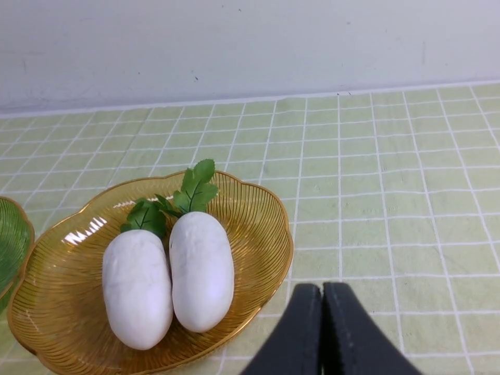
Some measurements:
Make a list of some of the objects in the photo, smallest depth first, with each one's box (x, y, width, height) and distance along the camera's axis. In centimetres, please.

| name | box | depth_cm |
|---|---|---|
| white radish | [102, 229, 71, 121] | 38.8 |
| white radish | [169, 211, 65, 122] | 39.9 |
| brown oval plate | [8, 171, 286, 204] | 42.4 |

